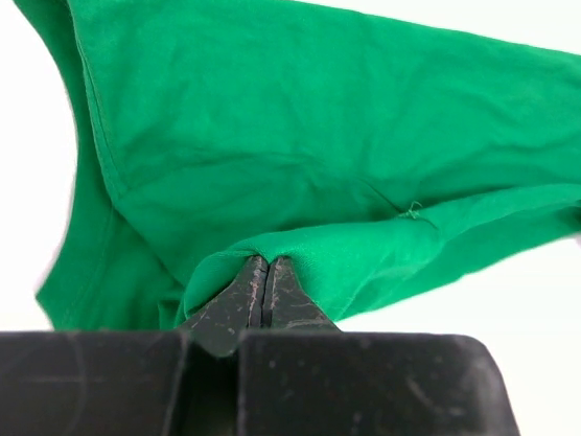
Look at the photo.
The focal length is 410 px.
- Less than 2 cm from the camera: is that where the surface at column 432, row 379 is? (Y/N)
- N
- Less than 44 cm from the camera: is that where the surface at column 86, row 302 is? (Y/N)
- Y
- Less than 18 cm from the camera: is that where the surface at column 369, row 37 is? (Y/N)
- N
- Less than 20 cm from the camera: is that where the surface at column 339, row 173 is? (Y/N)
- N
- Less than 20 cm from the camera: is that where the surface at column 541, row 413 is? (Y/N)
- N
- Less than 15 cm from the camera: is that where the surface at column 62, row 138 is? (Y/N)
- N
